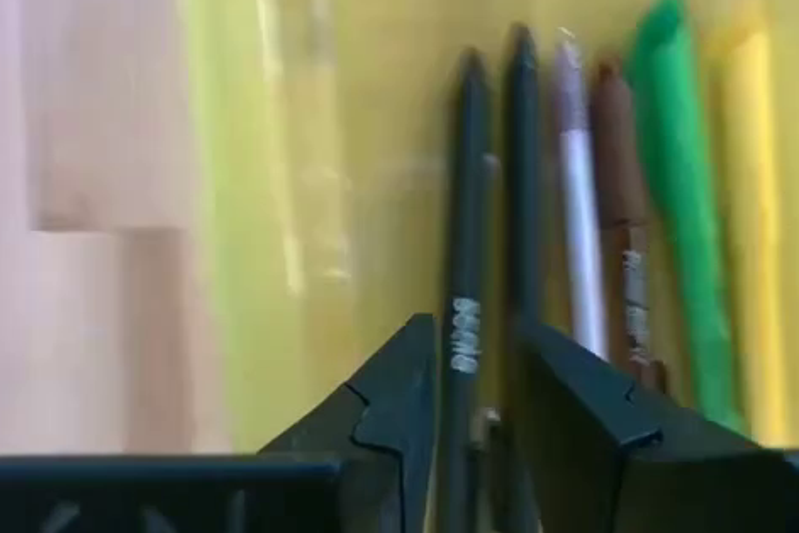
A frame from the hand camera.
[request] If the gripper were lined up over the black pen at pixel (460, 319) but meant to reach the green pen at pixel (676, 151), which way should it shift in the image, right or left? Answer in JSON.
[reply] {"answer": "right"}
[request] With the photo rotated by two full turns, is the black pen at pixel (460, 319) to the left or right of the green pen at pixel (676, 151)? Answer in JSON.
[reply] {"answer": "left"}
